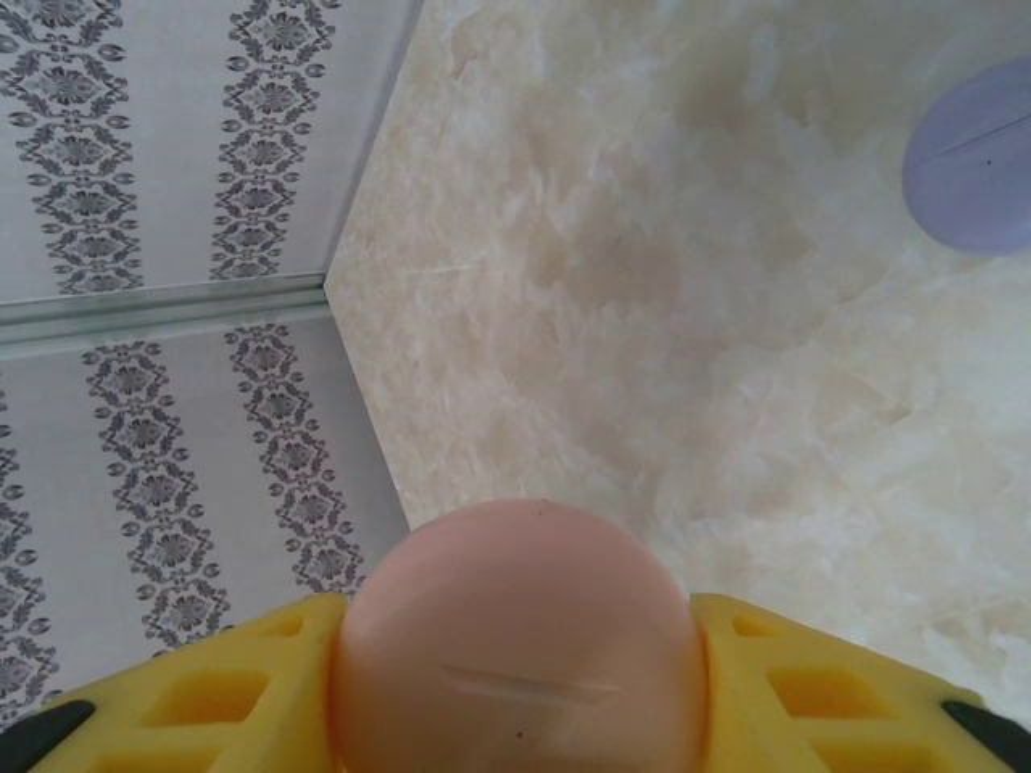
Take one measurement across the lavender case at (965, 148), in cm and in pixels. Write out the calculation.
Real size ≈ 4.5 cm
Opposite edges: (965, 81), (965, 250)
Size in the image = 250 − 81 = 169 px
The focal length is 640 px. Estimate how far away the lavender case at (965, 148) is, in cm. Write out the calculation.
Depth = focal length × real size ÷ size in the image = 640 × 4.5 ÷ 169 = 17.0 cm
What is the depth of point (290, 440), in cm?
68.1
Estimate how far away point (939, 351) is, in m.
0.202
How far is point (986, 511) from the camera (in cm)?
20.0
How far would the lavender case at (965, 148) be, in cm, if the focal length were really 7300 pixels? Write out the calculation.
Depth = focal length × real size ÷ size in the image = 7300 × 4.5 ÷ 169 = 194.4 cm
